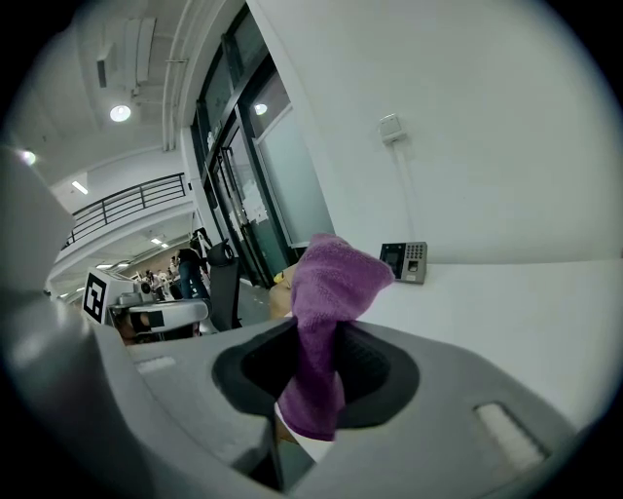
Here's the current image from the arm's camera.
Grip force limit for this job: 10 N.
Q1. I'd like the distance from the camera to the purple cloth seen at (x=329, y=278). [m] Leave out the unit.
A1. 0.10

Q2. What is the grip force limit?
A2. The grip force limit is 10 N.

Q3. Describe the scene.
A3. A gripper holds a purple cloth in a bright indoor space with white walls and tall dark-framed glass doors. A small keypad device sits near the wall on the right. In the background on the left are a person in dark clothes, a dark chair and an upper level with a railing.

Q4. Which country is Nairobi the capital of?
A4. Nairobi is the capital of Kenya.

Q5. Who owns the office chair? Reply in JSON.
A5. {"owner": null, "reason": "The photo can't show who owns the chair."}

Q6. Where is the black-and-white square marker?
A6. It is on the left, next to a pale curved piece of equipment.

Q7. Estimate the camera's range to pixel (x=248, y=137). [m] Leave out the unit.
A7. 1.36

